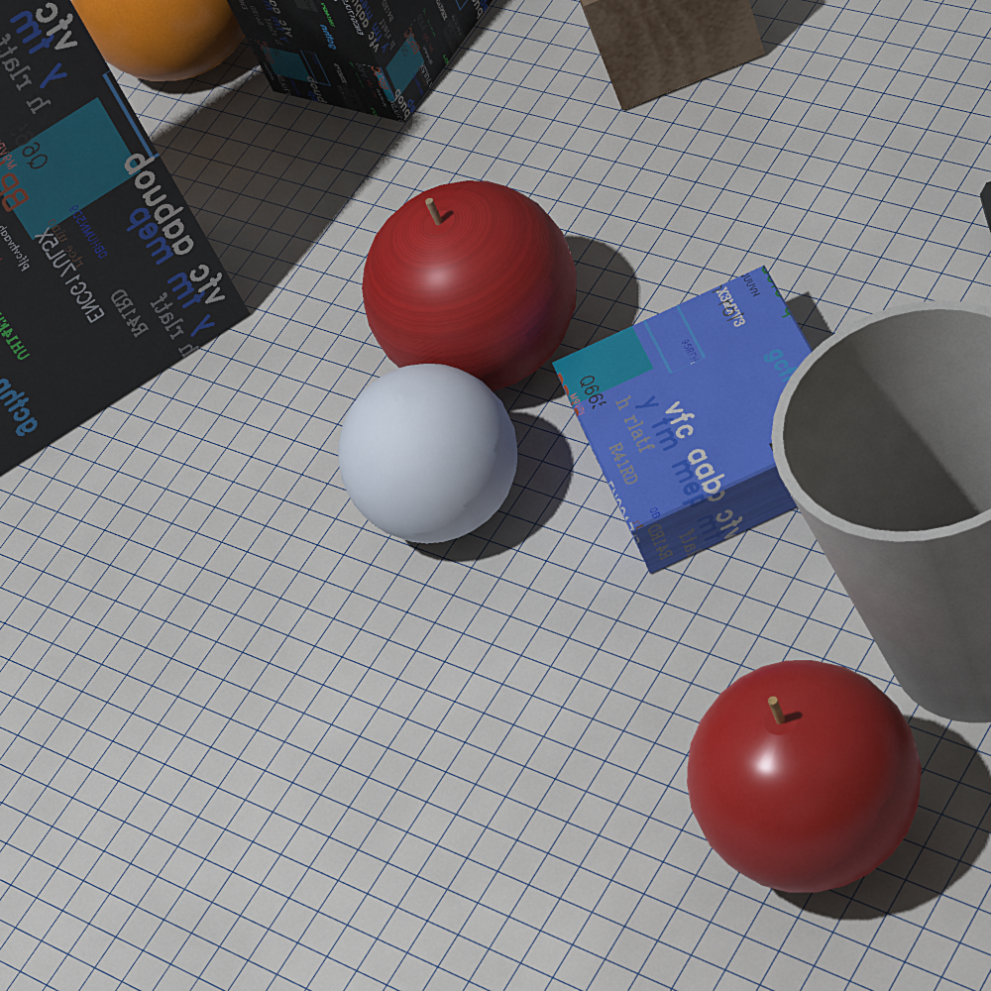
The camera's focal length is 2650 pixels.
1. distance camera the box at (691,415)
approx. 82.2 centimeters
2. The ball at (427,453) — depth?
approx. 81.1 centimeters
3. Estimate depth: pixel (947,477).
approx. 75.6 centimeters
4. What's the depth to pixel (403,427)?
approx. 81.2 centimeters
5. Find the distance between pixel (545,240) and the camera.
approx. 85.0 centimeters
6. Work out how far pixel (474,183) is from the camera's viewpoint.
approx. 86.0 centimeters
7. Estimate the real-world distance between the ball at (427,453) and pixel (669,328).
approx. 9.3 centimeters
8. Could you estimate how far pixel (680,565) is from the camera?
approx. 81.9 centimeters
